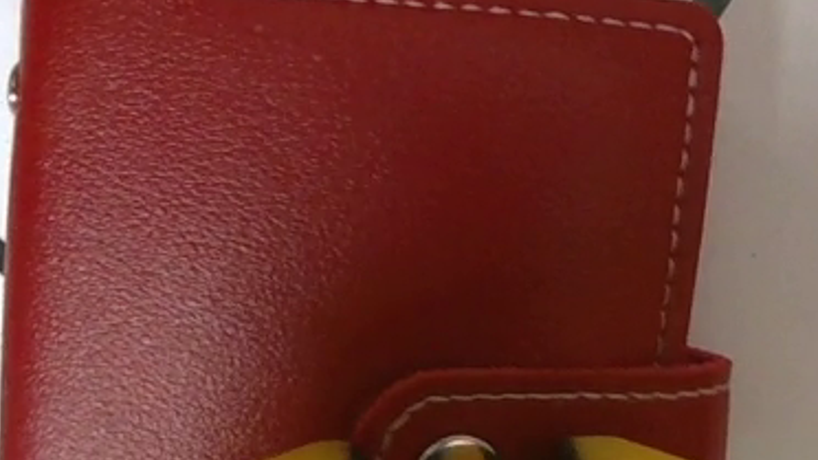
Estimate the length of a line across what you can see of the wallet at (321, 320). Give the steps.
Physical span: about 7.3 cm
Edges: (8, 300), (688, 344)
Span in the image = sqrt((688 - 8)^2 + (344 - 300)^2) = 681 px
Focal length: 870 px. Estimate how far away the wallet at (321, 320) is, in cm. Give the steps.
Depth = focal length * physical span / span in the image = 870 * 7.3 / 681 = 9.3 cm
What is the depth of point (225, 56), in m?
0.090
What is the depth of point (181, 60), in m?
0.090
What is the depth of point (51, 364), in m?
0.092
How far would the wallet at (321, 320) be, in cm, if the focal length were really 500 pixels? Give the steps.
Depth = focal length * physical span / span in the image = 500 * 7.3 / 681 = 5.4 cm
